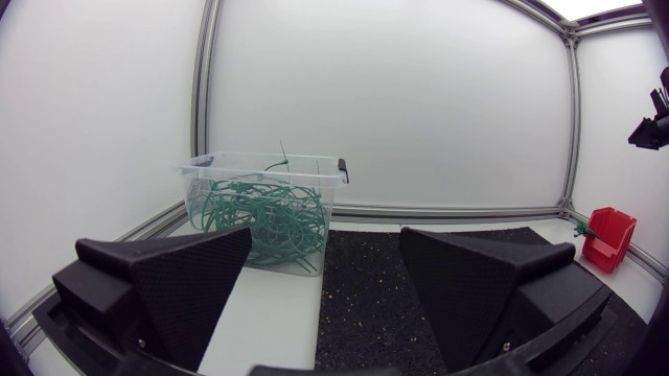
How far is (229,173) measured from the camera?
319mm

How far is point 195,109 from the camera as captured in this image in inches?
22.28

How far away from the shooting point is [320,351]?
0.202 meters

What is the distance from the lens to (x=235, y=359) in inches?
7.18

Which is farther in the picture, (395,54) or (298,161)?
(395,54)

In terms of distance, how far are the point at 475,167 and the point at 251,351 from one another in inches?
27.67

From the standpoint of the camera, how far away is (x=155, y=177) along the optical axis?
1.448ft

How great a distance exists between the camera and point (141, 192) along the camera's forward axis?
1.290 ft

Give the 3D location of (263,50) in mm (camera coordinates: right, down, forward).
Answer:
(-166, -328, 574)

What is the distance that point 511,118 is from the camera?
1.874 ft

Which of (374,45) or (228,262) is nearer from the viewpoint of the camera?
(228,262)

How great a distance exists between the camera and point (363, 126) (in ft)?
1.981

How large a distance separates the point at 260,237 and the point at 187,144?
0.397 metres

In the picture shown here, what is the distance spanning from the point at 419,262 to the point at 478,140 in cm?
66.6

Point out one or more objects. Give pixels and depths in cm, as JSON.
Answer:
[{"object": "bin", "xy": [261, 209], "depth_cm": 33.6}]

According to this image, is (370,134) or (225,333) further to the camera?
(370,134)

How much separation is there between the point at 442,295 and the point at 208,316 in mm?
84

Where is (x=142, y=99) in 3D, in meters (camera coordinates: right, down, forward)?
(-0.379, -0.147, 0.370)
